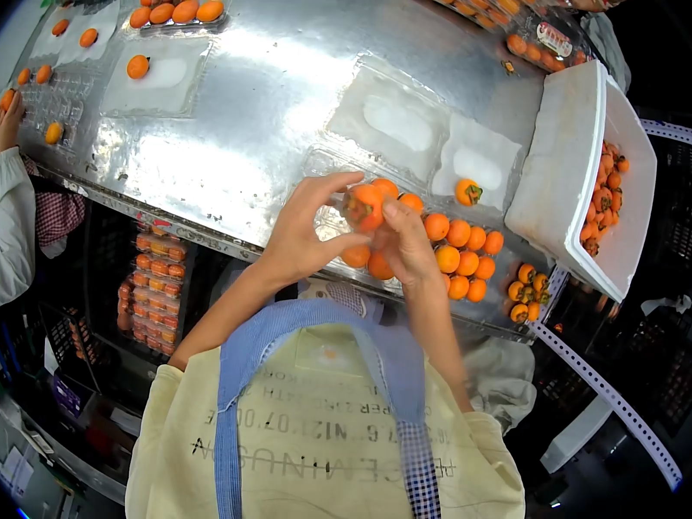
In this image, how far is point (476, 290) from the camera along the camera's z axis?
49.8 cm

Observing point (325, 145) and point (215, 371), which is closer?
point (215, 371)

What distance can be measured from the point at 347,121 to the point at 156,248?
19.25 inches

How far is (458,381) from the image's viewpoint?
34.0 centimetres

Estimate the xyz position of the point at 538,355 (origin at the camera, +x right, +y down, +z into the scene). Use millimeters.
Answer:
(994, 494, 1044)

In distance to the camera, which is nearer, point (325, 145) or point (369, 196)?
point (369, 196)

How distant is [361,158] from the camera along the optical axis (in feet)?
1.359

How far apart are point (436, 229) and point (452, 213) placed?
0.281 ft

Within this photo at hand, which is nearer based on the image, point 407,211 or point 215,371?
point 215,371

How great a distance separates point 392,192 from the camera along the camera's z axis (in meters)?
0.408

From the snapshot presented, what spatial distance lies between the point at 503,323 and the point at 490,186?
368mm

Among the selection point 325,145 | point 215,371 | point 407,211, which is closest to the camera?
point 215,371

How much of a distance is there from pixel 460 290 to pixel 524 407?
24.05 inches

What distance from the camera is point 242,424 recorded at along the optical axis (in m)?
0.161

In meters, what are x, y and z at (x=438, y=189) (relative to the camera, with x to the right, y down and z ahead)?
(0.160, -0.120, 0.427)

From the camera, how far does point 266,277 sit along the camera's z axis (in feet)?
0.868

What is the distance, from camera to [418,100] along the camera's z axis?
395 mm

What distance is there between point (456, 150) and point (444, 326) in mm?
301

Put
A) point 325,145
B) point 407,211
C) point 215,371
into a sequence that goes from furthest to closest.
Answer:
point 325,145, point 407,211, point 215,371

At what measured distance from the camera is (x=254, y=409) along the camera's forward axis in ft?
0.558

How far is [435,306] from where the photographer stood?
0.319 meters

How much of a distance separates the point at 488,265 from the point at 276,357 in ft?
1.489

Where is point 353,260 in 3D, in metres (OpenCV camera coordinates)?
(0.012, 0.002, 0.427)
